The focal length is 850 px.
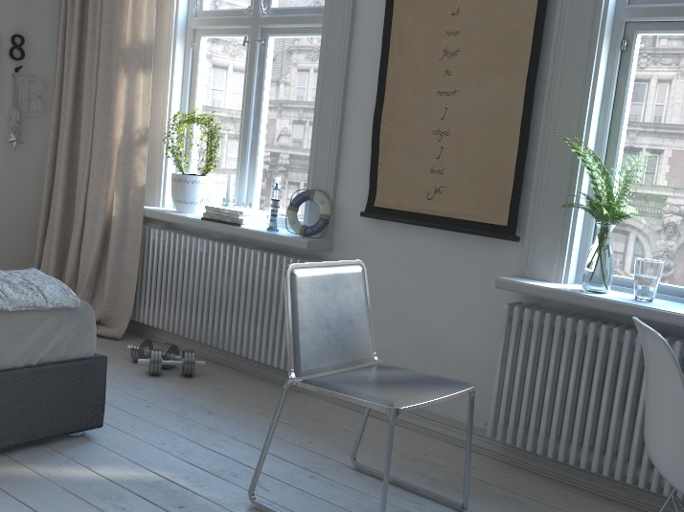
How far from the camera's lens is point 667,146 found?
10.4 feet

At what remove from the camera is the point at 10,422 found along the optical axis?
114 inches

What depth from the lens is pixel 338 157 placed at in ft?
13.0

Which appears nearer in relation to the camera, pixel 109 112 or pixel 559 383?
pixel 559 383

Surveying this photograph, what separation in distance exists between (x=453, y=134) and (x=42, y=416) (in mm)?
1951

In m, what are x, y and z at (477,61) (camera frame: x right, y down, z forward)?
(0.55, -0.78, 3.46)

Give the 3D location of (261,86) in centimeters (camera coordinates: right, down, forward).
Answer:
(-42, -88, 441)

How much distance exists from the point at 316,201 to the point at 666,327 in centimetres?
167

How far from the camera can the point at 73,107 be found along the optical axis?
4.83m

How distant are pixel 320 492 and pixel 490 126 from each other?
1.58 metres

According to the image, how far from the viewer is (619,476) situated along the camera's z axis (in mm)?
3038

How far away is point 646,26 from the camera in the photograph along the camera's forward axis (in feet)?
10.4

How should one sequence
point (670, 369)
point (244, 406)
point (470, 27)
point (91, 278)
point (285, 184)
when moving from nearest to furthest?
point (670, 369), point (470, 27), point (244, 406), point (285, 184), point (91, 278)

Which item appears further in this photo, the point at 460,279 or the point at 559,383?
the point at 460,279

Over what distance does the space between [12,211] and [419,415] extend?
2.93 m

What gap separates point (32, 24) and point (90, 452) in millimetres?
3074

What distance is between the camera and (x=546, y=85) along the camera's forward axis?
330cm

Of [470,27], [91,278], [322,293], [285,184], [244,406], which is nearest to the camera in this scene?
[322,293]

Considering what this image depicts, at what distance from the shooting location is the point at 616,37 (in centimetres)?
322

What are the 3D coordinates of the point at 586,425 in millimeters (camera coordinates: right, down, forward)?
(893, 620, 3108)

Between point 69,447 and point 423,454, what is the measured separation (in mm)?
1375

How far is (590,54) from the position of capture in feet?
10.5

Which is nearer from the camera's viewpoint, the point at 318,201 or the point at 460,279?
the point at 460,279
